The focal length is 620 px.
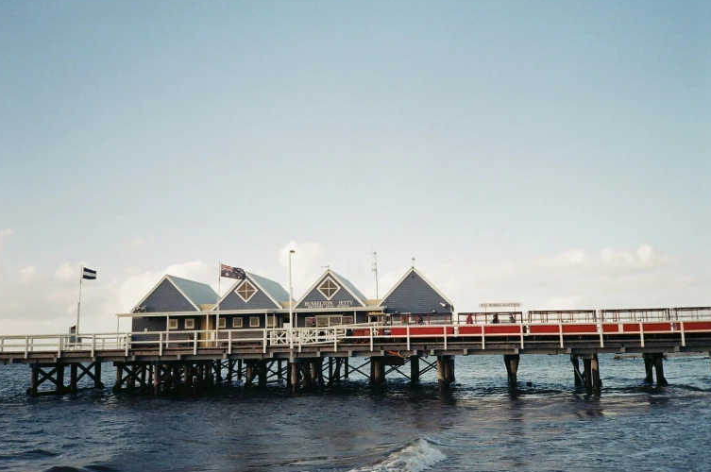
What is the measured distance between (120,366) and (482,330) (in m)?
24.4

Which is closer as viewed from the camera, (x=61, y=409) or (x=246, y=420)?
(x=246, y=420)

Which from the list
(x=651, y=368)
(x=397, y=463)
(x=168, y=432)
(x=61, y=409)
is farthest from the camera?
(x=651, y=368)

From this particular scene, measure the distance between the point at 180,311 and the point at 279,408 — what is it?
61.4 feet

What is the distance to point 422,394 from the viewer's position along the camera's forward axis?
3962 centimetres

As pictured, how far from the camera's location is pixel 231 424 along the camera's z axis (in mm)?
28719

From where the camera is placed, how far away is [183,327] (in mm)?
49307

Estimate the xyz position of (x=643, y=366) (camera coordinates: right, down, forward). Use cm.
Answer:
(3514, 1599, 7567)

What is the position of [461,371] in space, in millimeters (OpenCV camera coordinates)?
(12674, 16279, 74182)

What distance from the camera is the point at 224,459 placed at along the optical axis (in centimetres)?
2129

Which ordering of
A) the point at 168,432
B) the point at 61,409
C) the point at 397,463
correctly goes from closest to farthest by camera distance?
the point at 397,463 → the point at 168,432 → the point at 61,409

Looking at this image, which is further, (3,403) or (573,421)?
(3,403)

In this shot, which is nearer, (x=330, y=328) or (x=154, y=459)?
(x=154, y=459)

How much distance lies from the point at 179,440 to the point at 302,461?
6855mm

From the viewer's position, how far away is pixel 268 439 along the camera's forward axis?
81.6ft

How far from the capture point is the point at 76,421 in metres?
31.1

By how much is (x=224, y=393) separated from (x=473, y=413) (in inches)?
753

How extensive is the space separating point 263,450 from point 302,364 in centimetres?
1880

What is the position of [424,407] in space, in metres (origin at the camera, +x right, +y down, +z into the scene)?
(3.70, 9.23, 33.26)

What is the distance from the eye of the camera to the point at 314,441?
79.7ft

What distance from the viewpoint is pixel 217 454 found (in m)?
22.1

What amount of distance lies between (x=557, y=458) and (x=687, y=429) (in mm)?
8880

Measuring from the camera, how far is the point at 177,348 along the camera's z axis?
3957cm
